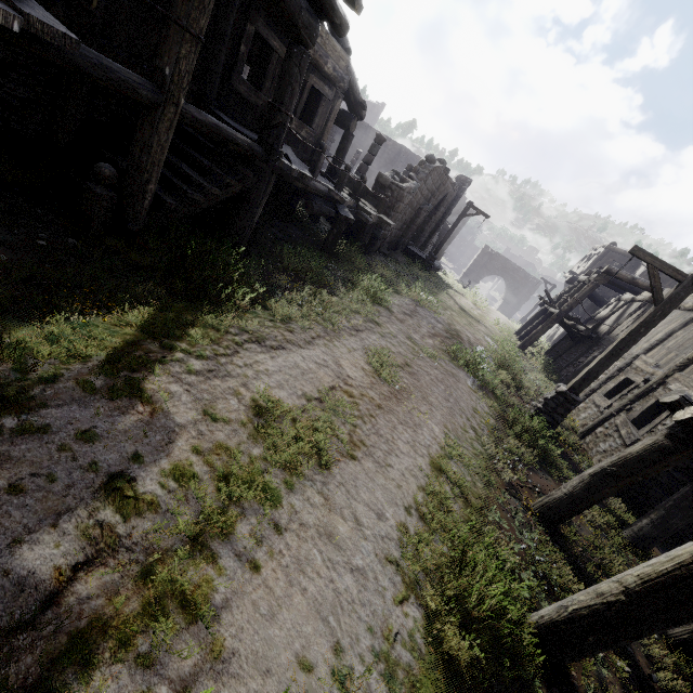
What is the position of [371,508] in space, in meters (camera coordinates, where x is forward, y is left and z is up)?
(3.61, -0.27, -1.69)

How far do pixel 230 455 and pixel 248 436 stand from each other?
1.03ft

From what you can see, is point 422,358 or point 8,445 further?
point 422,358

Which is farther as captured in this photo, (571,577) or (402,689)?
(571,577)

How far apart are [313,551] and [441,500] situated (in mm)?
2053

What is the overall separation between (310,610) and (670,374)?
466 inches

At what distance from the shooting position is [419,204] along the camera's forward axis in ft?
62.1

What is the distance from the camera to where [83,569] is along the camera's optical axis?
6.91 ft

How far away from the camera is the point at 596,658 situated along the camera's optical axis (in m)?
4.04

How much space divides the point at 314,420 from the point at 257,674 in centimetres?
239

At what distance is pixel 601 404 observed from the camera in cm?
1122

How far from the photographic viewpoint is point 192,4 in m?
4.30

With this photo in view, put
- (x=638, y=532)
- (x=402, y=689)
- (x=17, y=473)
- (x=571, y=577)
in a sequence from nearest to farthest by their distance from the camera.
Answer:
(x=17, y=473) → (x=402, y=689) → (x=571, y=577) → (x=638, y=532)

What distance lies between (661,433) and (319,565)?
16.3 feet

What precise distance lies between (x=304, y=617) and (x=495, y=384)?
25.9ft

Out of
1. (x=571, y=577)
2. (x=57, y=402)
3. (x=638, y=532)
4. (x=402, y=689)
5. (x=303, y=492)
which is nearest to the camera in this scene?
(x=402, y=689)

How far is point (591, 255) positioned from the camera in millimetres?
27125

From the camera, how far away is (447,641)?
3010mm

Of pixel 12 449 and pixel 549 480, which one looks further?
pixel 549 480

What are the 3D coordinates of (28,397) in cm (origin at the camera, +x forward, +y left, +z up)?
(265, 243, -39)

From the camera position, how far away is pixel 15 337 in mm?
3125

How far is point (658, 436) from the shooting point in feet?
15.6

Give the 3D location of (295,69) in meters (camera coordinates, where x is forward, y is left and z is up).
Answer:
(6.23, 0.92, 4.97)
